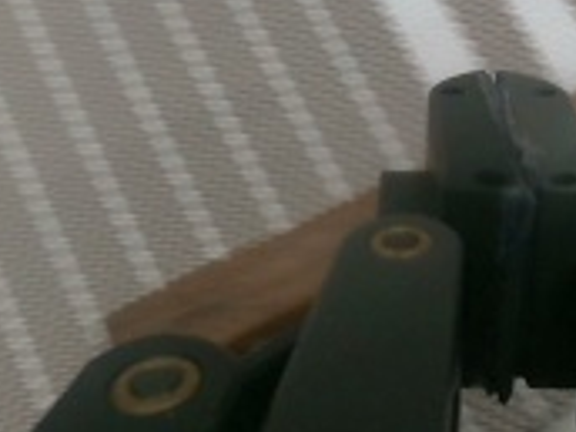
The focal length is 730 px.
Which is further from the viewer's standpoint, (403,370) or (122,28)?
(122,28)

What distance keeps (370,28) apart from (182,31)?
0.124 feet

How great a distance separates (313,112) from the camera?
14.6cm

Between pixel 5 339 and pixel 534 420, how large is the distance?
9.8 cm

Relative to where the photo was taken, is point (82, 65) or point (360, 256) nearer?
point (360, 256)

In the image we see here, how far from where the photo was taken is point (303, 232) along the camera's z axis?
5.53 inches

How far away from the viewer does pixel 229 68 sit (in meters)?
0.150

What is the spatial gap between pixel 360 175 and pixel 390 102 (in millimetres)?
16

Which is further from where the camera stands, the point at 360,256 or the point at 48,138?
the point at 48,138

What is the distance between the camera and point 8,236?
151 millimetres

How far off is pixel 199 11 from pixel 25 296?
0.064 meters

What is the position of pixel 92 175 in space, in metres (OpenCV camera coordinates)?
(-0.036, -0.008, 0.151)

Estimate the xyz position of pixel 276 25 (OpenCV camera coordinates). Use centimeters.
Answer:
(-0.2, -3.9, 15.0)

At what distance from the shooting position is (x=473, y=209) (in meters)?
0.087

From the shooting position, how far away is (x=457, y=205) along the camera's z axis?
0.088 m

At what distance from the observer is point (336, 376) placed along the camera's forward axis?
2.47 inches

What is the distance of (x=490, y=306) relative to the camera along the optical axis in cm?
8.9
